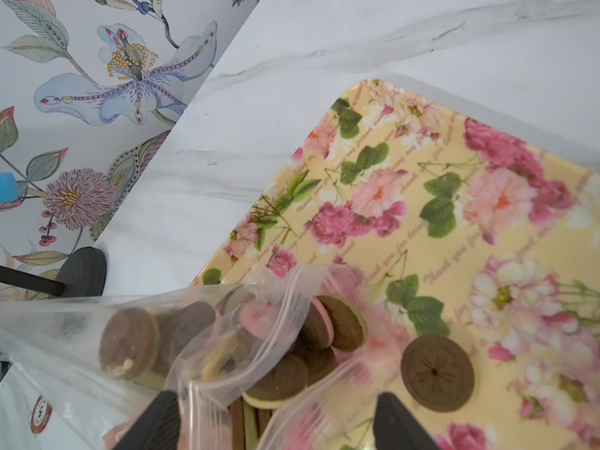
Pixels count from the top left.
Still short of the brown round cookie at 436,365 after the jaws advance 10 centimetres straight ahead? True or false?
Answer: false
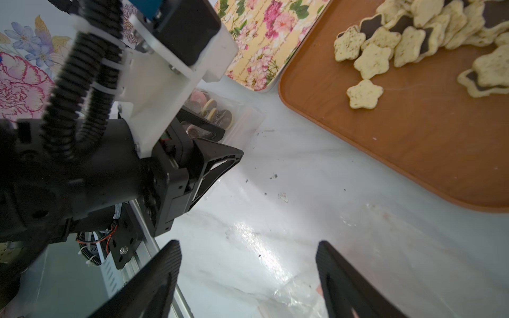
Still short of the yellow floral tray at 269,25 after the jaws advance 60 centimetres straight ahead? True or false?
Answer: false
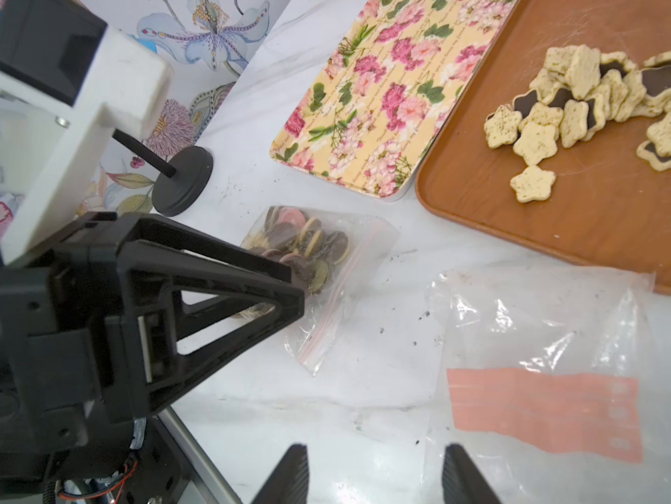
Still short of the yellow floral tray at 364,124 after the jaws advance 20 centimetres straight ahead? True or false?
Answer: true
